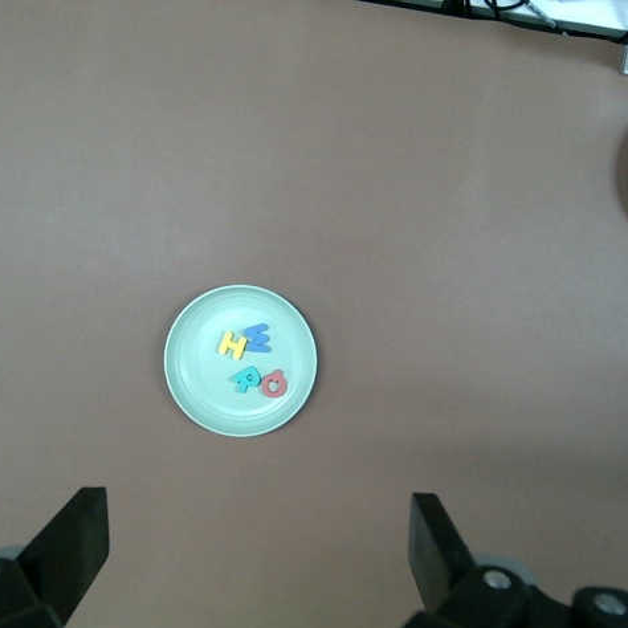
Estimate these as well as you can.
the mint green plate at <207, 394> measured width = 7.8 inches
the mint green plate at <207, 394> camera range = 27.0 inches
